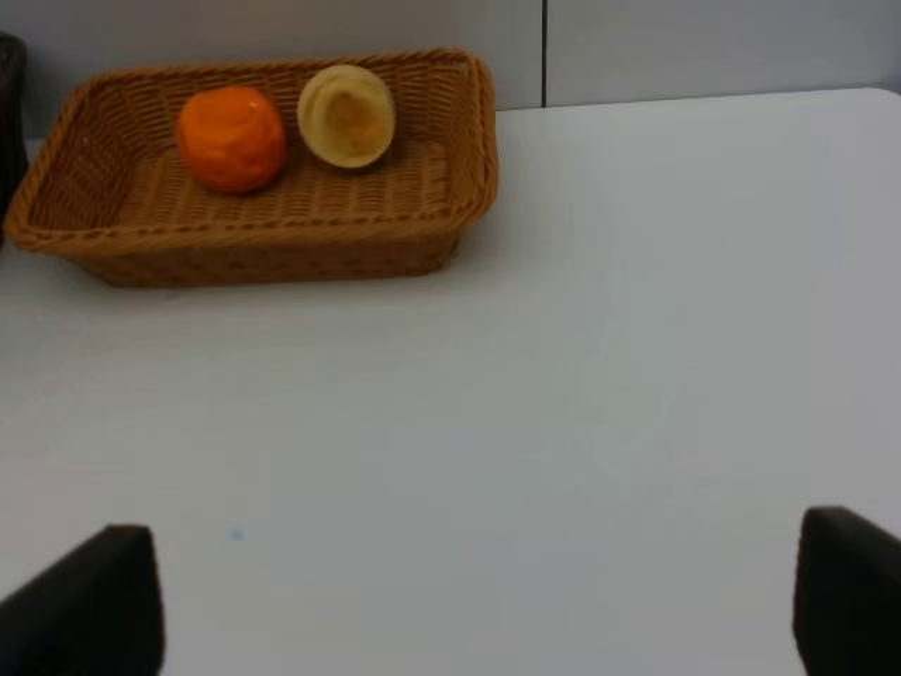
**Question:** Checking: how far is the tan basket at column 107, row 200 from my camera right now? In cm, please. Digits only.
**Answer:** 58.0

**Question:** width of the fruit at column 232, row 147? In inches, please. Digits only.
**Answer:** 2.7

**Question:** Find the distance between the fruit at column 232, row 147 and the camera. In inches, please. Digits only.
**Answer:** 21.5

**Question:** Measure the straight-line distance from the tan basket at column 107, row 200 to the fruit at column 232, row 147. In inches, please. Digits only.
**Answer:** 4.0

